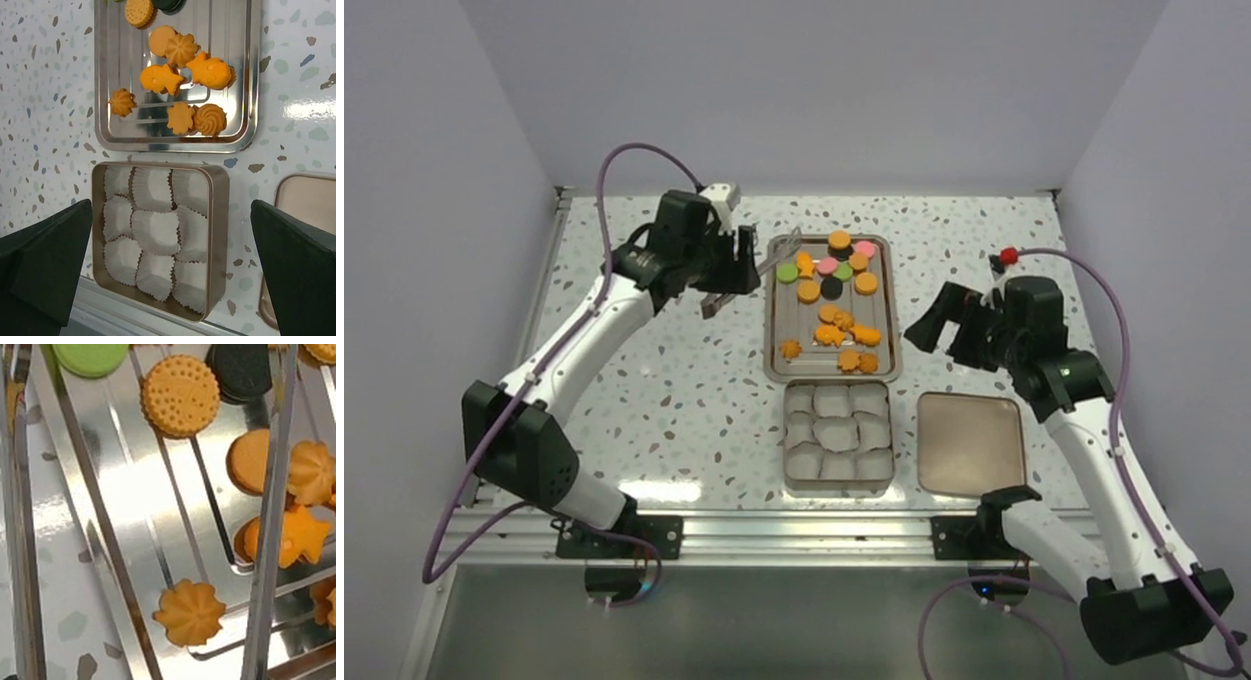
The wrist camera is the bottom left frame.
Determine the physical width of the cookies located at 181,395. Answer: 0.048m.
How far from the camera would you say the tray located at 136,529 is? Answer: 0.350m.
Estimate depth: the cookies located at 181,395. Answer: 0.344m.
So how far is the tray located at 136,529 from the cookies located at 181,395? Answer: 0.085m.
